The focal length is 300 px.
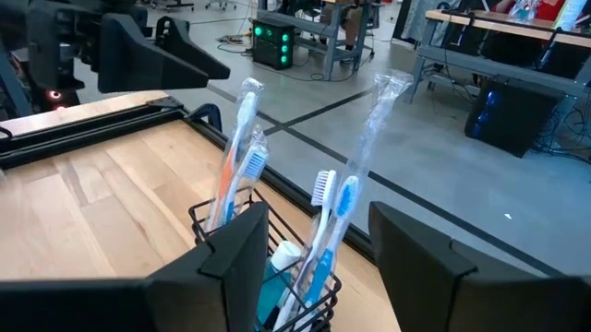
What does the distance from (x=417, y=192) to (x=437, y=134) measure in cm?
88.2

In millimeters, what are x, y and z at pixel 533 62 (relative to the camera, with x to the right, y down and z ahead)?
(1949, -824, 2417)

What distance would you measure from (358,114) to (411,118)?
484 millimetres

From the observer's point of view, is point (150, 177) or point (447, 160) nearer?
point (150, 177)

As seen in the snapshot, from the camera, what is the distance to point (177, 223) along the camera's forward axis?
16.34 inches

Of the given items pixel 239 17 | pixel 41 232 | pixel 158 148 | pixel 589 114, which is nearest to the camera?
pixel 41 232

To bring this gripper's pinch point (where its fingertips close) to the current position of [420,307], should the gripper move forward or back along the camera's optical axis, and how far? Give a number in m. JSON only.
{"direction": "back", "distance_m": 0.036}

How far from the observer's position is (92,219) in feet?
1.346

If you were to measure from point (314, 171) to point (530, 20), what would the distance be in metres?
2.137

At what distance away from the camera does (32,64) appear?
19.6 centimetres

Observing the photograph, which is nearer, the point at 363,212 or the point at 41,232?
the point at 41,232

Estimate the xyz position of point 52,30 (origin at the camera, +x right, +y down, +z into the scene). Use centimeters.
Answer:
(-15.1, -8.3, 18.6)

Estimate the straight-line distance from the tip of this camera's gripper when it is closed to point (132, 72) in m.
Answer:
0.211

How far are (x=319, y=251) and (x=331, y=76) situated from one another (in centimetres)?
342.2

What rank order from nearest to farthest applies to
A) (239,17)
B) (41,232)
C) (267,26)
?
(41,232) → (267,26) → (239,17)

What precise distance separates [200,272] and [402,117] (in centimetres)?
287.7

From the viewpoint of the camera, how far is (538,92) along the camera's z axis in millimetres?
2089

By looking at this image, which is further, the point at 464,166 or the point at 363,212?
the point at 464,166

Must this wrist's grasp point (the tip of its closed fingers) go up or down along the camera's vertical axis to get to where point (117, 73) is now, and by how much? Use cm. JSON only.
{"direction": "up", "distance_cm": 8.9}

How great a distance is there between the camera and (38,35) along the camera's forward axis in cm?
18.8

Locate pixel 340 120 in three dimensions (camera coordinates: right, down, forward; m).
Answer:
(0.398, -0.372, 2.589)

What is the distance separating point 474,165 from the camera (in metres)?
2.140

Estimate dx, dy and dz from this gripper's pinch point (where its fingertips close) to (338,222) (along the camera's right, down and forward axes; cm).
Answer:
(2.2, 2.5, 11.2)

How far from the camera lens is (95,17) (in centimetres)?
21.2

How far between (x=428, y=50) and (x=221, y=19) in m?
3.874

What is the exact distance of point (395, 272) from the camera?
0.085 m

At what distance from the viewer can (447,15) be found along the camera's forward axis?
243.1 cm
